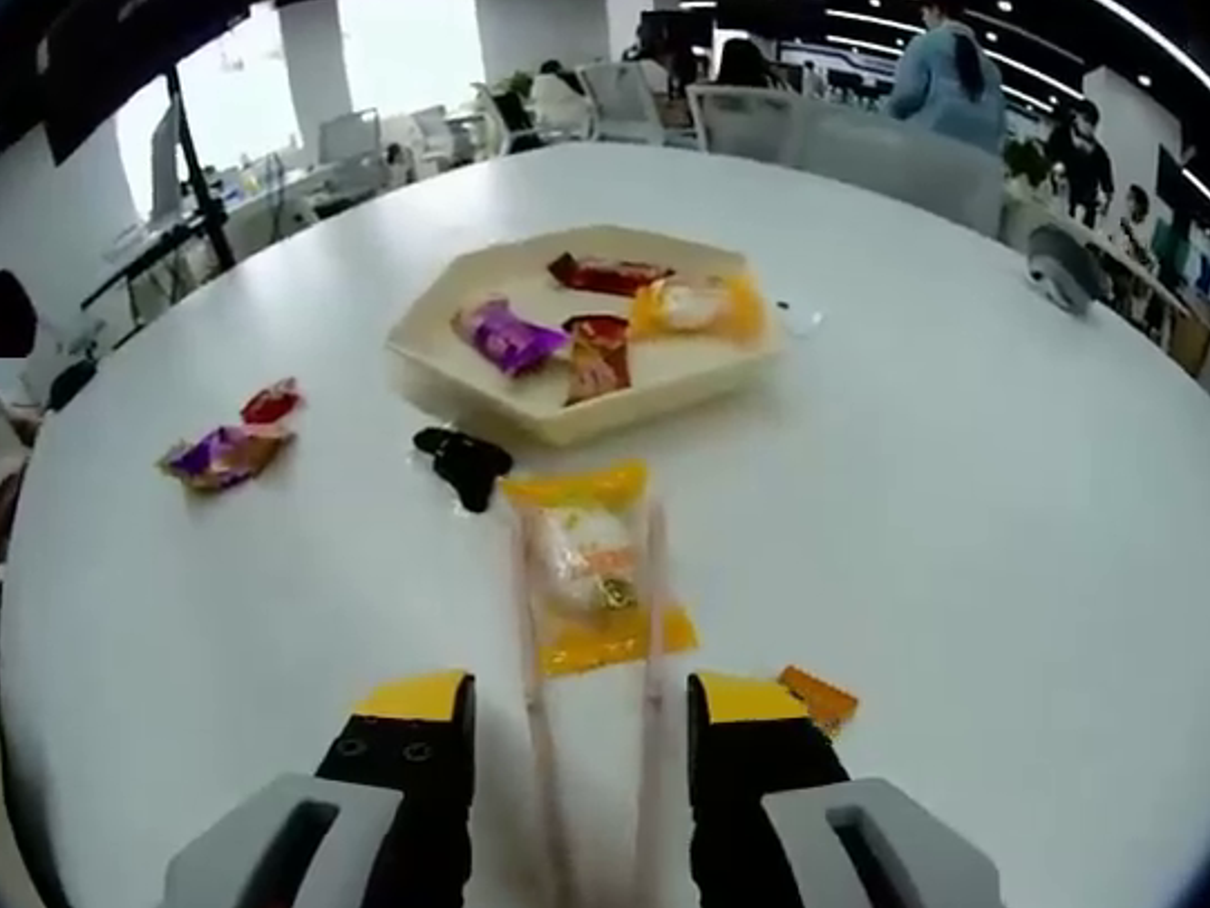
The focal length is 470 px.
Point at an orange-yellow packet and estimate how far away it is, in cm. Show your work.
Pixel: (591, 573)
Edges: (577, 475), (617, 663)
Span in the image = sqrt((617 - 577)**2 + (663 - 475)**2) = 192 px
True span ~ 6.3 cm
Depth = focal length * true span / span in the image = 470 * 6.3 / 192 = 15.4 cm
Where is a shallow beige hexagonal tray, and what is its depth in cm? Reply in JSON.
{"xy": [716, 367], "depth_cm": 18.5}
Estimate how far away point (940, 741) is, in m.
0.098
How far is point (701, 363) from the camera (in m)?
0.234
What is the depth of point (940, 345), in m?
0.253
